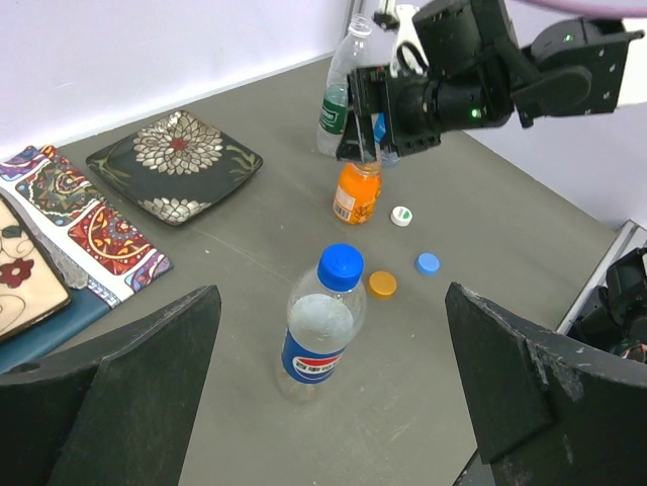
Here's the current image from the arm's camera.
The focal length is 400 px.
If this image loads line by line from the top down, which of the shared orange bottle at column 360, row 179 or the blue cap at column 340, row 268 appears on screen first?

the shared orange bottle

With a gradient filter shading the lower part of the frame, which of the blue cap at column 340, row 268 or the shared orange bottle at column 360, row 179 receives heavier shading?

the blue cap

